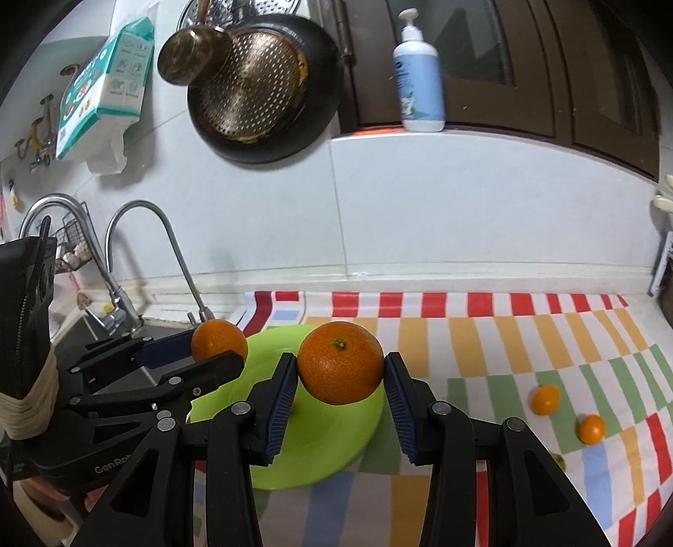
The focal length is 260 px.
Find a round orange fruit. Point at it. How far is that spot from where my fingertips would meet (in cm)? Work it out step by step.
Where the fingertips would meet: at (342, 360), depth ≈ 12.9 cm
Round orange fruit: at (340, 357), depth ≈ 10.8 cm
Ahead = object depth − fingertip depth = 10.8 − 12.9 = -2.1 cm
Right of the fingertips ≈ -0.1 cm
Down from the fingertips ≈ -0.7 cm
Straight-line distance = √(ahead² + right² + down²) = √((-2.1)² + (-0.1)² + (-0.7)²) = 2.2 cm
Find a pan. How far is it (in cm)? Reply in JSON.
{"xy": [272, 99], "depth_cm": 23.3}
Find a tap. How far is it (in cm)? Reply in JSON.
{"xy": [125, 314], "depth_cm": 42.2}
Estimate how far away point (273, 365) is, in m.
0.311
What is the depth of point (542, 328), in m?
0.292
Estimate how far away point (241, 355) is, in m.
0.160
